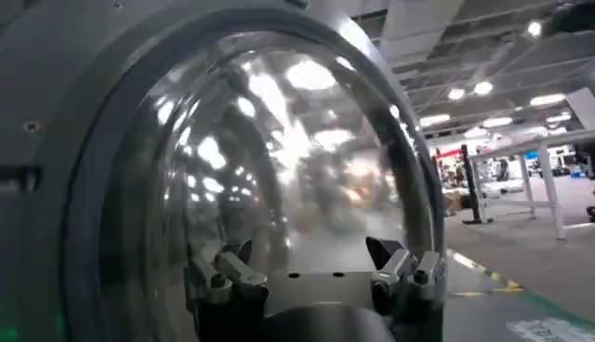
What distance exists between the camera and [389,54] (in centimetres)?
684.0
